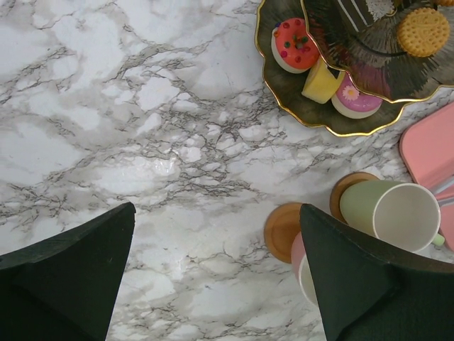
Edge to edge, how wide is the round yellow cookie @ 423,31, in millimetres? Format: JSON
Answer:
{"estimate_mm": 50}
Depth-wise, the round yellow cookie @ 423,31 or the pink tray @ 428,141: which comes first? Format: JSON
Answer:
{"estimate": "round yellow cookie"}
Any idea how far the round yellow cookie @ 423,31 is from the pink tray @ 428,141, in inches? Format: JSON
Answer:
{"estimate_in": 8.0}
